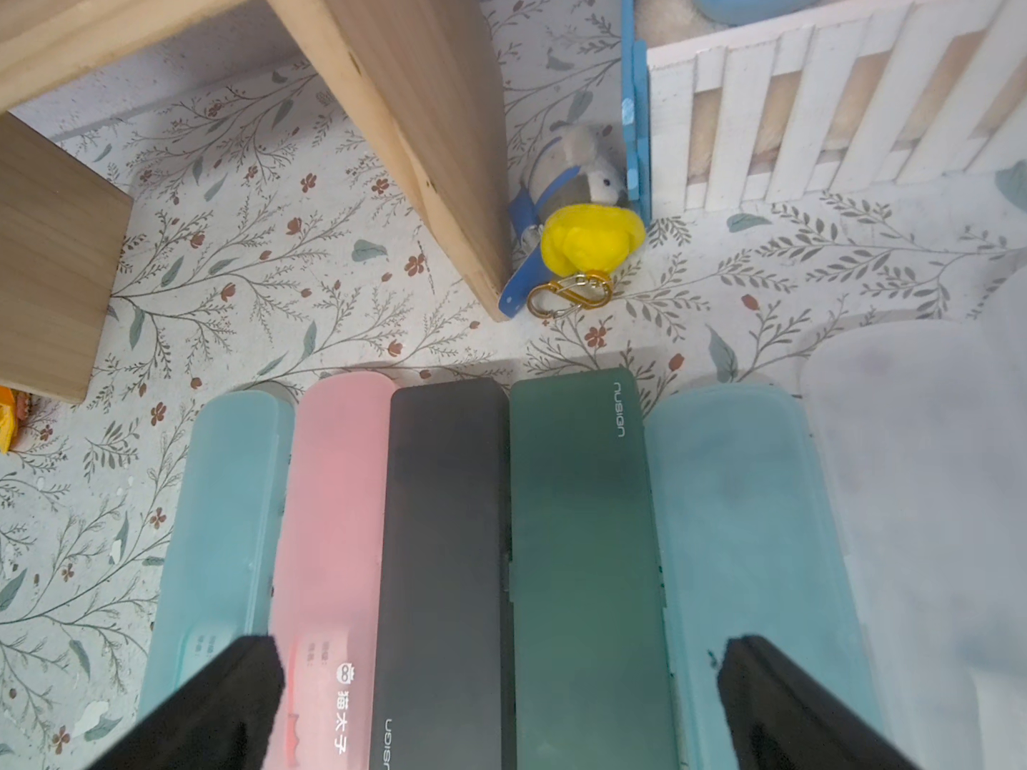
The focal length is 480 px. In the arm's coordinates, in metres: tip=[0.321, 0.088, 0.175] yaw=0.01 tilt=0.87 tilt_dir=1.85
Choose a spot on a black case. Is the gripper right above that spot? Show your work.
Black case: pixel (442, 763)
Spot straight below the gripper: (596, 621)
Error right in the image: about -0.074 m
Error up in the image: about -0.057 m
Image right, in the arm's axes = (cos(yaw), sin(yaw)) = (cos(0.01), sin(0.01)) = (1.000, 0.010)
Image up, in the arm's axes = (-sin(yaw), cos(yaw)) = (-0.010, 1.000)
Move = error right * image right + error up * image up = -0.074 * (1.000, 0.010) + (-0.057) * (-0.010, 1.000) = (-0.073, -0.058) m
New position = tip + move = (0.321, 0.088) + (-0.073, -0.058) = (0.248, 0.030) m
Distance to move = sqrt((-0.073)^2 + (-0.058)^2) = 0.093 m
Lined up (within 0.02 m)? 0.093 >= 0.02, so no
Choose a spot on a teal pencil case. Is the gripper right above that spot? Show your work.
Teal pencil case: pixel (222, 551)
Spot straight below the gripper: (596, 621)
Error right in the image: about -0.234 m
Error up in the image: about 0.032 m
Image right, in the arm's axes = (cos(yaw), sin(yaw)) = (cos(0.01), sin(0.01)) = (1.000, 0.010)
Image up, in the arm's axes = (-sin(yaw), cos(yaw)) = (-0.010, 1.000)
Move = error right * image right + error up * image up = -0.234 * (1.000, 0.010) + 0.032 * (-0.010, 1.000) = (-0.234, 0.030) m
New position = tip + move = (0.321, 0.088) + (-0.234, 0.030) = (0.087, 0.118) m
Distance to move = sqrt((-0.234)^2 + 0.030^2) = 0.236 m
Lined up (within 0.02 m)? 0.236 >= 0.02, so no
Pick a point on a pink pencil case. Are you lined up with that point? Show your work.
Pink pencil case: pixel (327, 575)
Spot straight below the gripper: (596, 621)
Error right in the image: about -0.160 m
Error up in the image: about 0.020 m
Image right, in the arm's axes = (cos(yaw), sin(yaw)) = (cos(0.01), sin(0.01)) = (1.000, 0.010)
Image up, in the arm's axes = (-sin(yaw), cos(yaw)) = (-0.010, 1.000)
Move = error right * image right + error up * image up = -0.160 * (1.000, 0.010) + 0.020 * (-0.010, 1.000) = (-0.160, 0.018) m
New position = tip + move = (0.321, 0.088) + (-0.160, 0.018) = (0.161, 0.106) m
Distance to move = sqrt((-0.160)^2 + 0.018^2) = 0.161 m
Lined up (within 0.02 m)? 0.161 >= 0.02, so no
